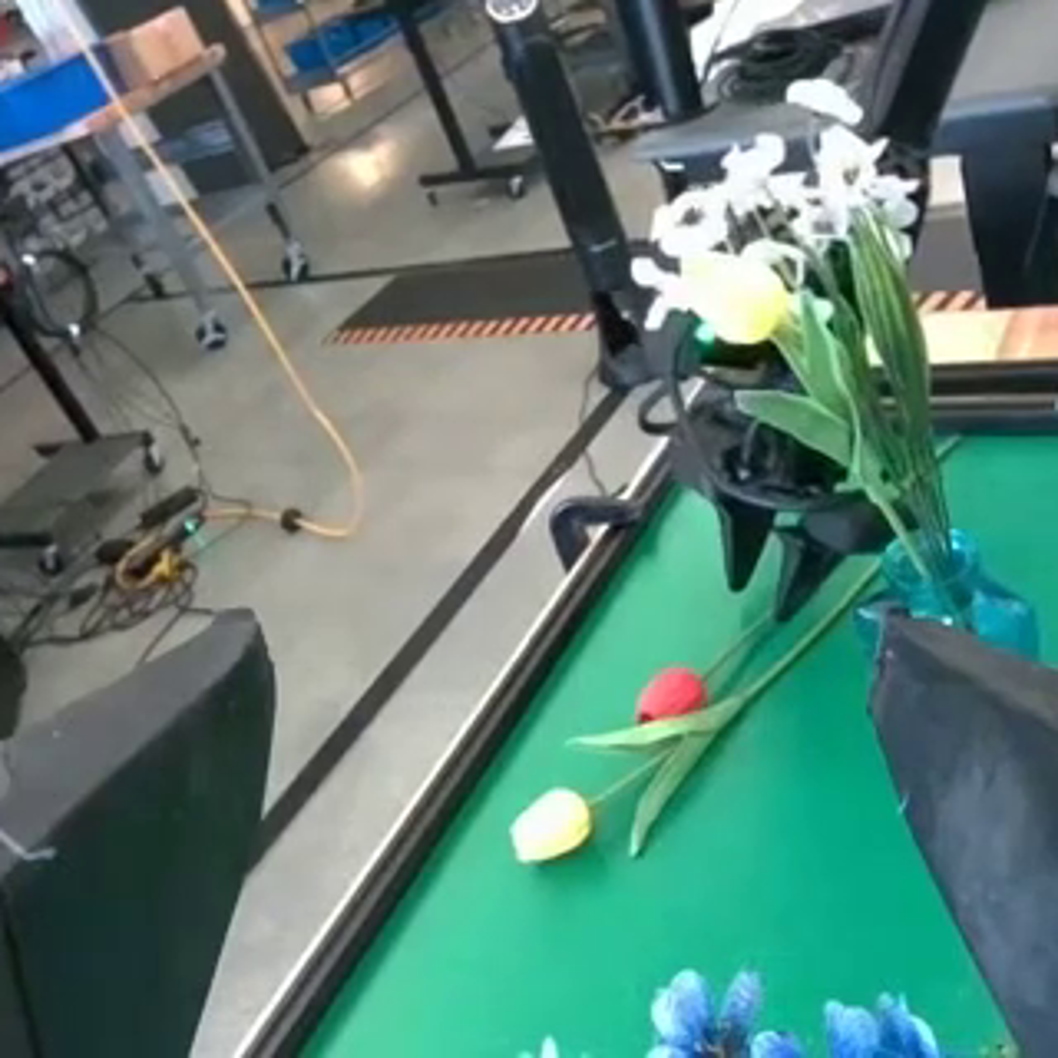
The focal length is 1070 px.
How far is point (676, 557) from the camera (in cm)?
80.9
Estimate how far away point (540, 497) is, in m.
2.53
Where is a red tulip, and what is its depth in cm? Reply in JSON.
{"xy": [669, 695], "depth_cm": 66.3}
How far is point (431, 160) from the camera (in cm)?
538.3
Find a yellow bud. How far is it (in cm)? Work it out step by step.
Location: (553, 824)
Edge pixels: (514, 844), (588, 807)
Size in the image = √((588 - 514)² + (844 - 807)²) = 83 px
Actual size ≈ 4.8 cm
Distance from the camera = focal length × actual size / size in the image = 1070 × 4.8 / 83 = 61.9 cm
